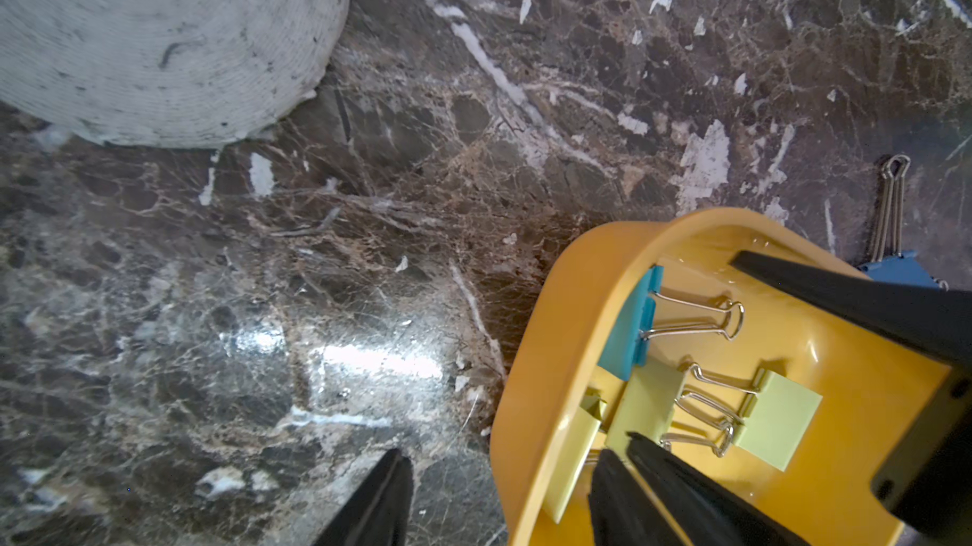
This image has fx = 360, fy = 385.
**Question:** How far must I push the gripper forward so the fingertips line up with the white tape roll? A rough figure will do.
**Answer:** 6 centimeters.

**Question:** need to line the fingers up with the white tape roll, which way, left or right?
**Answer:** Left.

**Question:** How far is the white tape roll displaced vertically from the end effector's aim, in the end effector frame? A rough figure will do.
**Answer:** Up 9 centimeters.

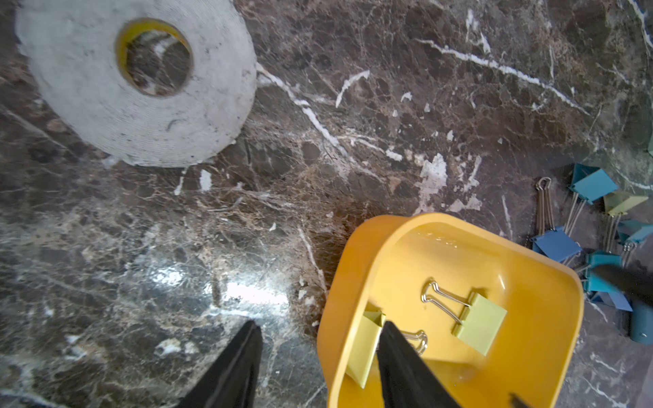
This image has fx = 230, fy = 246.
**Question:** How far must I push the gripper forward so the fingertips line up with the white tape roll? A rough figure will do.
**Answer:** 9 centimeters.

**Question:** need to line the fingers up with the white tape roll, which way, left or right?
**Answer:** Left.

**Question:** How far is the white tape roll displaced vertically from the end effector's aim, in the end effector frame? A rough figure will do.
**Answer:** Up 6 centimeters.

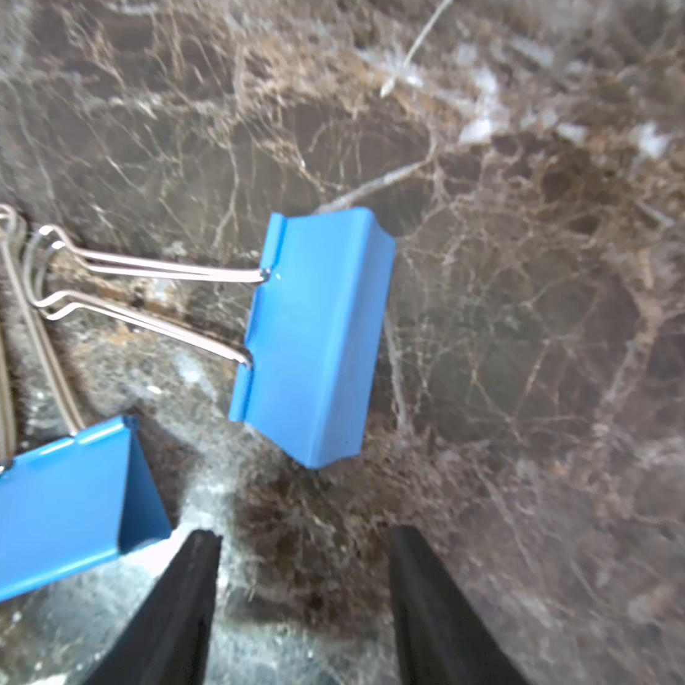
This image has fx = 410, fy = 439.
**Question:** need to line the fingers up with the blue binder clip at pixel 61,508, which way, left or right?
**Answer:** Left.

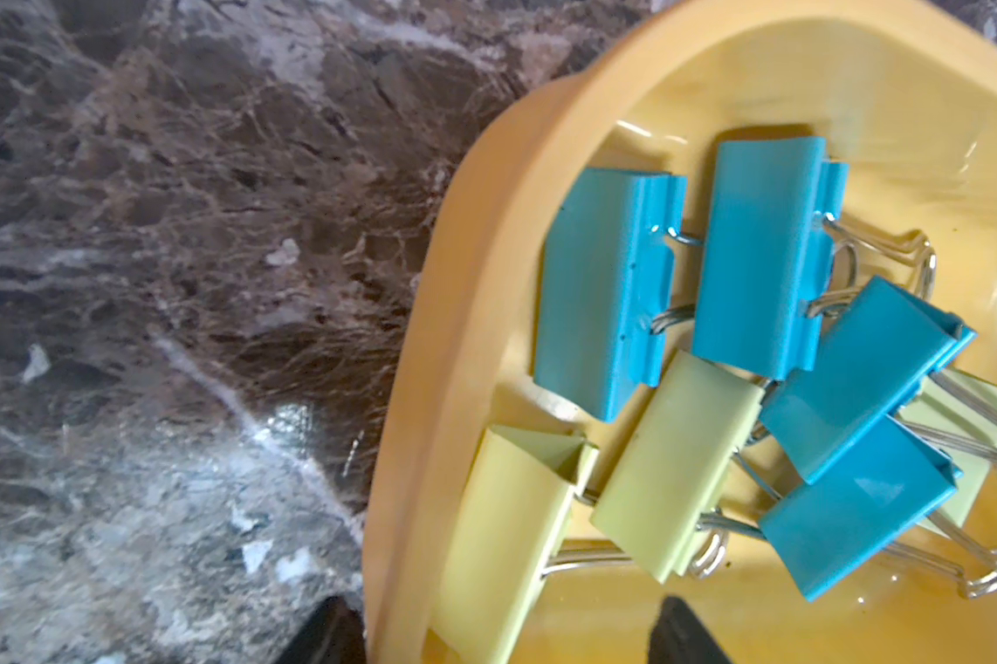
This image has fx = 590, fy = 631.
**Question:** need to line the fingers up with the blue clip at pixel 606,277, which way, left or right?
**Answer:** Right.

